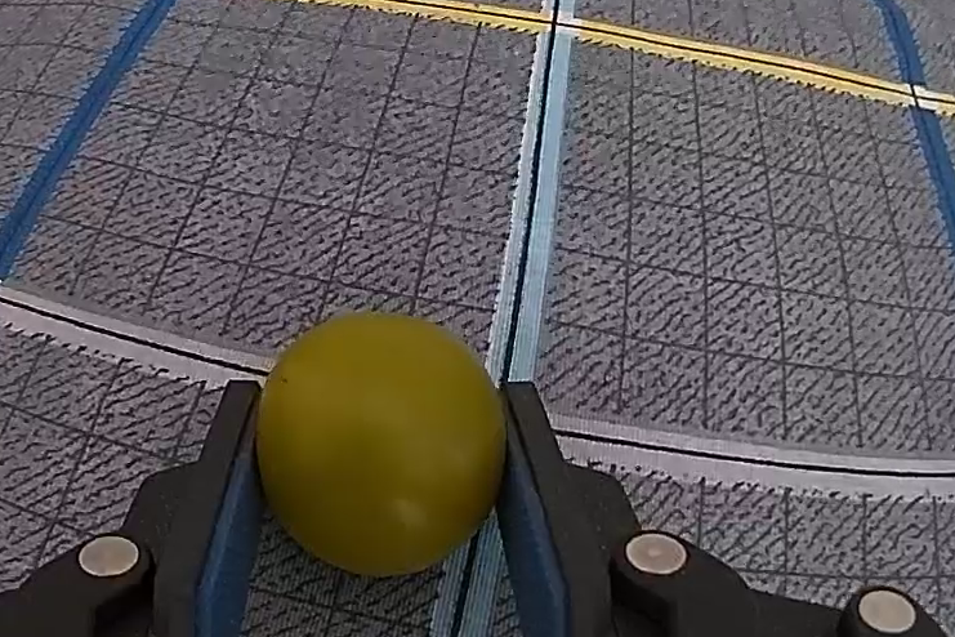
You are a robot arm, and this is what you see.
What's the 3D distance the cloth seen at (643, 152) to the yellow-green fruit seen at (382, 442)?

Estimated: 10.1 cm.

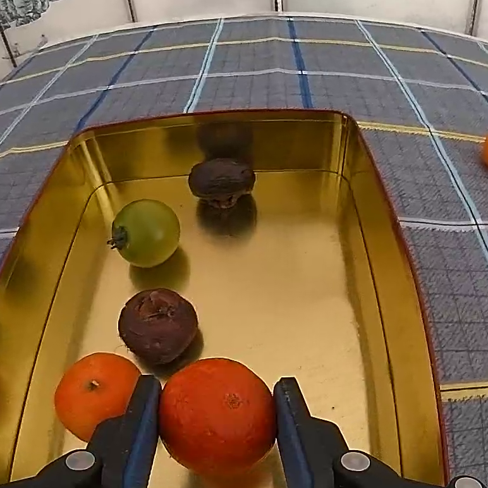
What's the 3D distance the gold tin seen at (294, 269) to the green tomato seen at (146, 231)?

Estimated: 7.9 cm.

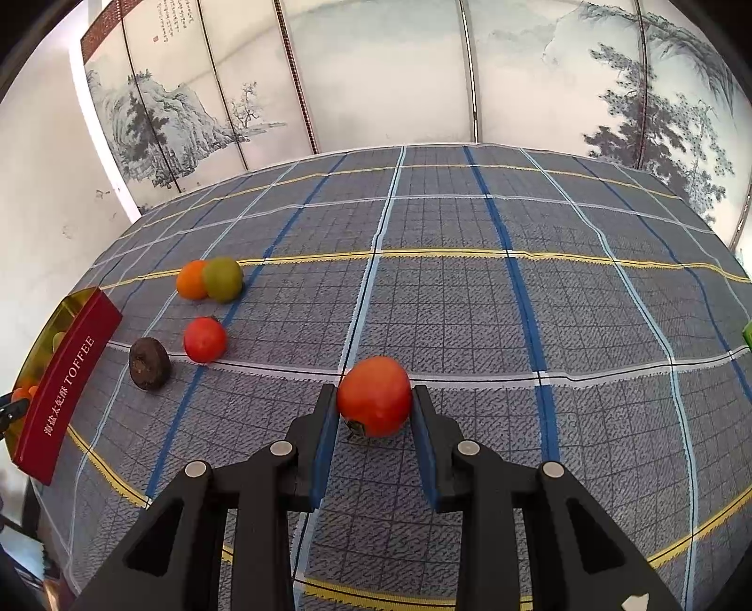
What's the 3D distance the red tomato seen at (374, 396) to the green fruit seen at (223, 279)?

Estimated: 16.2 cm.

